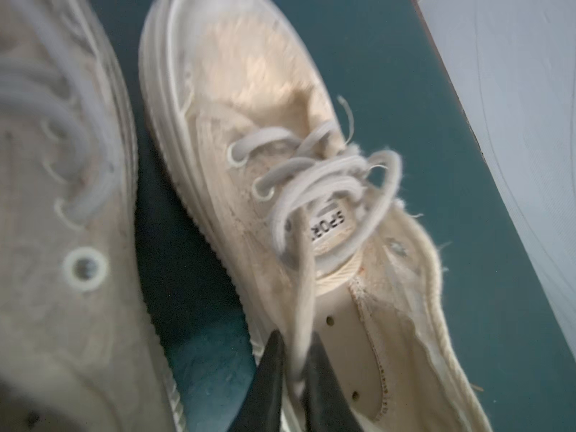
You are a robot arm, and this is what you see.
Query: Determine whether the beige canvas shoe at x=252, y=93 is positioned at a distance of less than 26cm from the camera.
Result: Yes.
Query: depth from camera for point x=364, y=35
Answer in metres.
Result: 0.242
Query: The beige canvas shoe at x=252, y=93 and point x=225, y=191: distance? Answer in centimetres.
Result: 5.4
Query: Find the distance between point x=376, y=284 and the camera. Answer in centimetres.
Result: 12.8
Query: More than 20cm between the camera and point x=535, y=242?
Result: Yes.
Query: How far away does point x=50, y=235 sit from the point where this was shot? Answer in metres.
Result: 0.073
